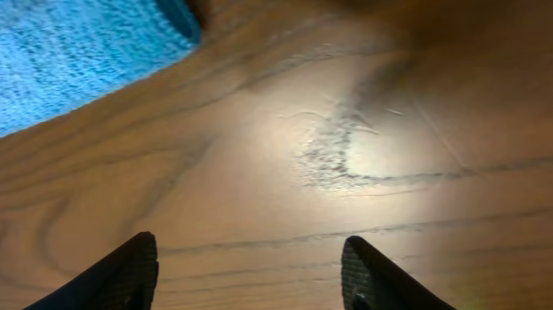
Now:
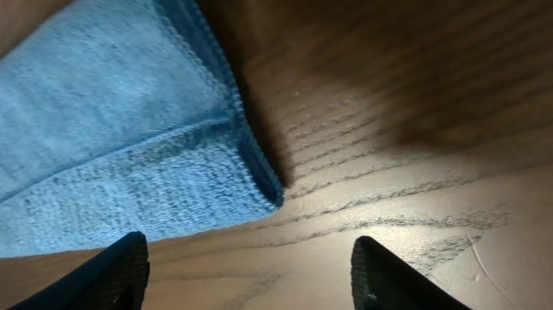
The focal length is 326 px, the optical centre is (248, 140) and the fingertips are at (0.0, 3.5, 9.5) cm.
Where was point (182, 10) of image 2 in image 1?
out of view
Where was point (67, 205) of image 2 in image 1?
out of view
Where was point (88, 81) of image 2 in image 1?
out of view
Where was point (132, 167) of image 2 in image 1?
[18, 15]
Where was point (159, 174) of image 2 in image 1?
[48, 16]
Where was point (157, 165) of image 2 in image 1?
[44, 5]
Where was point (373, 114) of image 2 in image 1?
out of view
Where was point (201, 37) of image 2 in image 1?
out of view
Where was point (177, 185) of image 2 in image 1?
[71, 27]
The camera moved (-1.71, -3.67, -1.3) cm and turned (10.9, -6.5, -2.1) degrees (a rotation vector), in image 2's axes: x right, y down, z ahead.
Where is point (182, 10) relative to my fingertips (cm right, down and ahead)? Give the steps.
Match in image 1: out of view, so can't triangulate
Depth ~ 11.0 cm
Right of the camera = (x - centre x) * depth / focal length = (182 - 248) * 11.0 / 326 = -2.2 cm
Down from the camera = (y - centre y) * depth / focal length = (10 - 140) * 11.0 / 326 = -4.4 cm
Offset = (right, down, depth) - fingertips = (-2.2, -4.4, 11.0) - (0.0, 3.5, 9.5) = (-2.2, -7.9, 1.5) cm
Would the fingertips close on that exact spot? no
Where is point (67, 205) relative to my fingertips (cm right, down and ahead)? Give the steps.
Match in image 1: out of view, so can't triangulate
Depth ~ 18.5 cm
Right of the camera = (x - centre x) * depth / focal length = (67 - 248) * 18.5 / 326 = -10.3 cm
Down from the camera = (y - centre y) * depth / focal length = (205 - 140) * 18.5 / 326 = 3.7 cm
Offset = (right, down, depth) - fingertips = (-10.3, 3.7, 18.5) - (0.0, 3.5, 9.5) = (-10.3, 0.2, 9.0) cm
Would the fingertips close on that exact spot? no
